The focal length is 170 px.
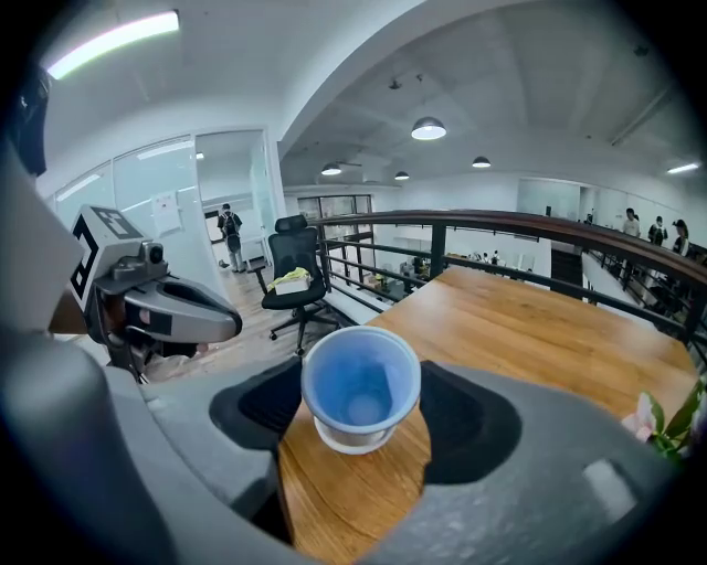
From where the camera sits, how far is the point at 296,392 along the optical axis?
0.261ft

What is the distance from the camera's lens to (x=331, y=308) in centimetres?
186.3

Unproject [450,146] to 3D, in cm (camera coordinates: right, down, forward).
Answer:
(289.0, -409.9, 399.1)

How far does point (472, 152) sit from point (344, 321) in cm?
585.1

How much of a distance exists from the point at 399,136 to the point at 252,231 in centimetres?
505.1

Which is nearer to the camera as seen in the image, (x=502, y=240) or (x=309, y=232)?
(x=309, y=232)

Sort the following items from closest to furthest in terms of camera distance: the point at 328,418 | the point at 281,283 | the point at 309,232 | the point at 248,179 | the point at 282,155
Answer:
the point at 328,418, the point at 281,283, the point at 309,232, the point at 282,155, the point at 248,179

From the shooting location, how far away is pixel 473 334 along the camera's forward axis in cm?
29.5

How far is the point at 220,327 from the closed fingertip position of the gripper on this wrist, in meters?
0.107

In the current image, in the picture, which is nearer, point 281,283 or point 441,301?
point 441,301

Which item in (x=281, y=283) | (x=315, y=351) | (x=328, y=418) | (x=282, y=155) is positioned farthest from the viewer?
(x=282, y=155)

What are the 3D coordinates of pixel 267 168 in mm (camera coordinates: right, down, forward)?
(-1218, -1503, 1888)

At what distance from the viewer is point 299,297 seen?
1.229m

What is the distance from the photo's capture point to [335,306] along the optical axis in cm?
179.8

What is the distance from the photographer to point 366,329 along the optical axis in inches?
4.21

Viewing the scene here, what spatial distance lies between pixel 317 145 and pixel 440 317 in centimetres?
559.8

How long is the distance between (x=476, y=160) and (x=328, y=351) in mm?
5821

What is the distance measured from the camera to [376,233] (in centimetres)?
751.0

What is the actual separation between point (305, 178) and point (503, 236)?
6081mm

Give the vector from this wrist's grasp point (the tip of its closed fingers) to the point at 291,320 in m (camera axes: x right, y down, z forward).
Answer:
(-0.644, 0.369, 1.456)

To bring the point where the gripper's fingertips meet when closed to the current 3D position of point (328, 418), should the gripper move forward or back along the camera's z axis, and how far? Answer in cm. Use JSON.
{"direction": "back", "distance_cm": 3.9}

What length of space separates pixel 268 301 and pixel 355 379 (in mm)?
1283

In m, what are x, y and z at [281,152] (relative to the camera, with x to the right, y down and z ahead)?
(-1.200, -1.983, 2.148)

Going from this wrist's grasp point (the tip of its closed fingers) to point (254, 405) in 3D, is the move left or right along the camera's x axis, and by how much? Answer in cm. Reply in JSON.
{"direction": "left", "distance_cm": 3.4}

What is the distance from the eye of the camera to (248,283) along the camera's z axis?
10.329 feet

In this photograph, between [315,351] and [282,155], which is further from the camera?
[282,155]

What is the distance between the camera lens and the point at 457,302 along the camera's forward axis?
40.5cm
